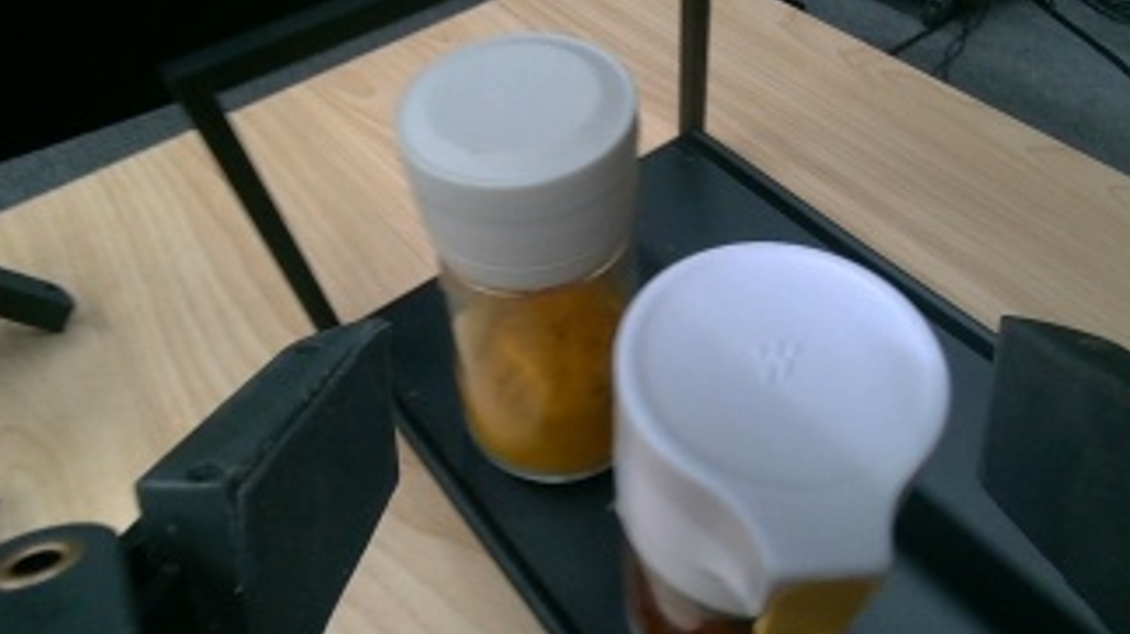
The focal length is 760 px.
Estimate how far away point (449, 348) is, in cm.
30.3
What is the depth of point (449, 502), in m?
0.260
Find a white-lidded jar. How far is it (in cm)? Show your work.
Pixel: (519, 106)
Opposite edges: (439, 255), (624, 255)
Span in pixels = 624 - 439 = 185 px
Actual span ≈ 4.6 cm
Depth = focal length * actual span / span in pixels = 760 * 4.6 / 185 = 18.9 cm
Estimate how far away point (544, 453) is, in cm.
24.4
